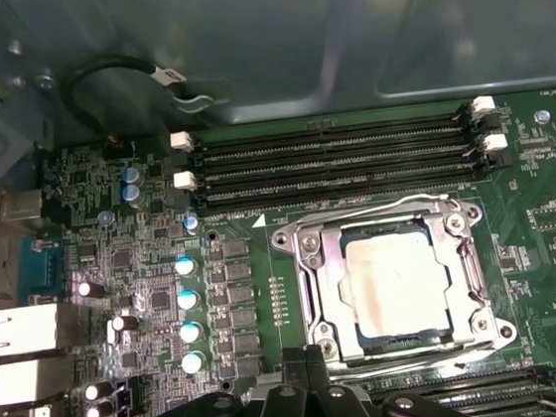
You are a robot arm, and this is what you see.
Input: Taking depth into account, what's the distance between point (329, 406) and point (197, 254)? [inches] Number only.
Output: 4.0
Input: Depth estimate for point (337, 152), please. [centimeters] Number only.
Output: 19.6
